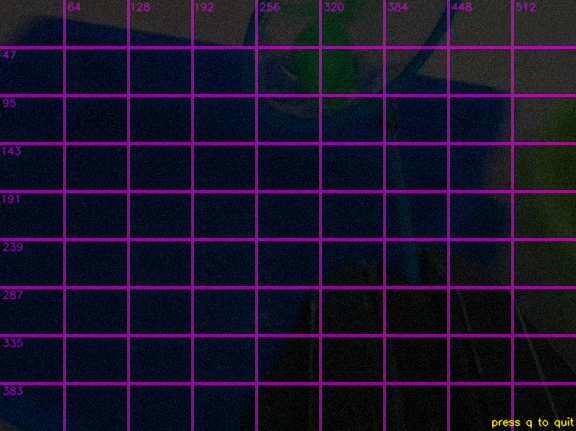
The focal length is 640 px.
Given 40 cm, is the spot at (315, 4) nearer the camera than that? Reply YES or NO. YES
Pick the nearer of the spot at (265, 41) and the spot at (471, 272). spot at (471, 272)
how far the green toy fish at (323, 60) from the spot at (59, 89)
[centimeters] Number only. 27.0
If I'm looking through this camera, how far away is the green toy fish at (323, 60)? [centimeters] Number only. 18.9
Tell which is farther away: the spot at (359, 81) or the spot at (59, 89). spot at (59, 89)
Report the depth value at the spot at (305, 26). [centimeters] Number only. 19.4
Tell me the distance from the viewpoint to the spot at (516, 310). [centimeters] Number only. 6.9
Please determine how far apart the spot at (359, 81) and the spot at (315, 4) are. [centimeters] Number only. 3.0
